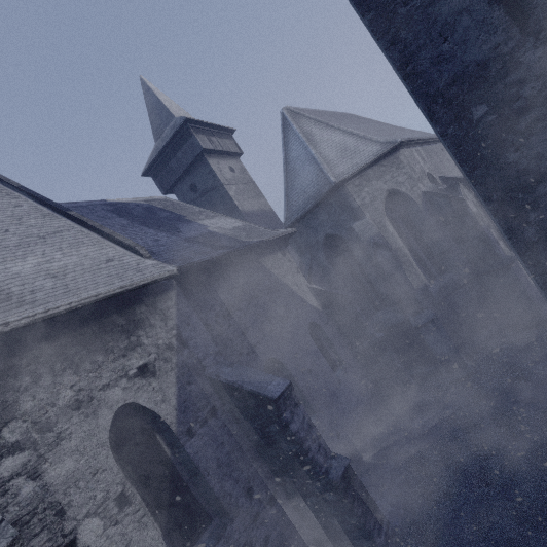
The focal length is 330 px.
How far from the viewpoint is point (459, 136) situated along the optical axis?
4735mm

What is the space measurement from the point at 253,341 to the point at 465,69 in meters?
6.95

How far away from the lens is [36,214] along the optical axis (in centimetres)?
809

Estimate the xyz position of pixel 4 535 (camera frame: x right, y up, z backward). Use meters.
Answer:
(-2.47, -2.41, -2.97)

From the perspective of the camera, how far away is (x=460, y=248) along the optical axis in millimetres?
11533

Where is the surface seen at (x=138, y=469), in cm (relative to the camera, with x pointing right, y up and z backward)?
(-219, -319, -525)

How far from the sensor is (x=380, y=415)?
36.8 ft

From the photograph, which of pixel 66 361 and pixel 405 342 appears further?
pixel 405 342

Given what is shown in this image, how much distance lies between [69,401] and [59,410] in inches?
6.9

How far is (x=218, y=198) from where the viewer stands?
58.2 feet

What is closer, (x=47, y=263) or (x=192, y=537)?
(x=192, y=537)

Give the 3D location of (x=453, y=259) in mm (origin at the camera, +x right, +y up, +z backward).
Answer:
(6382, 474, -11494)

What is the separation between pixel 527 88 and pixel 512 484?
20.6ft

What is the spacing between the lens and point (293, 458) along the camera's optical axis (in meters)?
6.12

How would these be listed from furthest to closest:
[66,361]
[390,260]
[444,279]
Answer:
[444,279] > [390,260] > [66,361]

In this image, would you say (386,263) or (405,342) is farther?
(405,342)

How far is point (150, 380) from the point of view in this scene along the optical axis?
5.81 metres

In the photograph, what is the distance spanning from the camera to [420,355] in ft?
38.5

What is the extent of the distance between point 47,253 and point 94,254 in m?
0.79

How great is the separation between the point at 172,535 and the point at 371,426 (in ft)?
24.5

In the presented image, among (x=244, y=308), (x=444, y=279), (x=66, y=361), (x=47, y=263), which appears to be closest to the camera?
(x=66, y=361)

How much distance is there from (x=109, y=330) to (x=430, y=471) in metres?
7.68

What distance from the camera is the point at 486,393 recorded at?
8700mm
